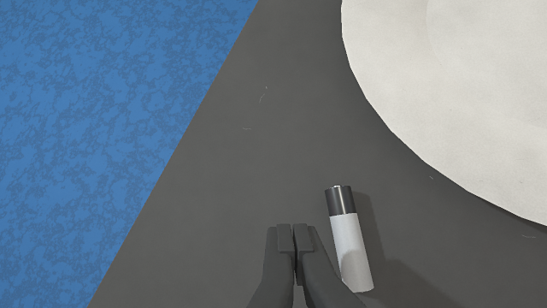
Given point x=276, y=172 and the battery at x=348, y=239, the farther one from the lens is point x=276, y=172.
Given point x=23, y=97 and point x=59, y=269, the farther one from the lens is point x=23, y=97.
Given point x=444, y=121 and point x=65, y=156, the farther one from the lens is point x=65, y=156.
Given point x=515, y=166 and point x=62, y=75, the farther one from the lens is point x=62, y=75.
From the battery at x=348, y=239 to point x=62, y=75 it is 1.45 m.
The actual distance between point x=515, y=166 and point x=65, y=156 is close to 1.27 m.
